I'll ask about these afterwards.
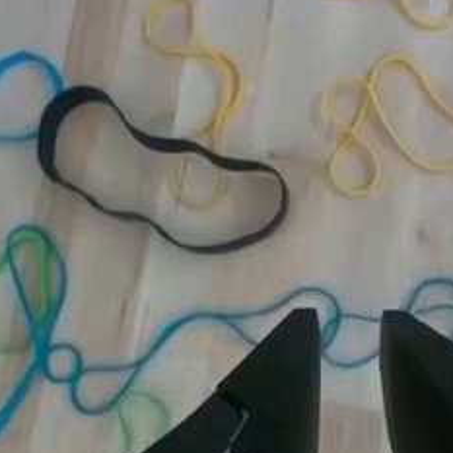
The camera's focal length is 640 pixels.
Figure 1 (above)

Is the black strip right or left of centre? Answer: left
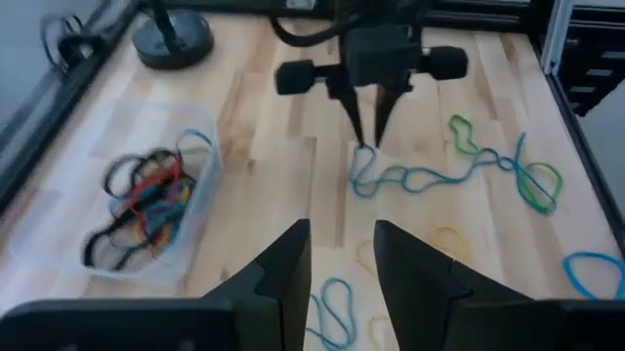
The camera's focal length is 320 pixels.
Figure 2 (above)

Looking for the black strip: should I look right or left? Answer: right
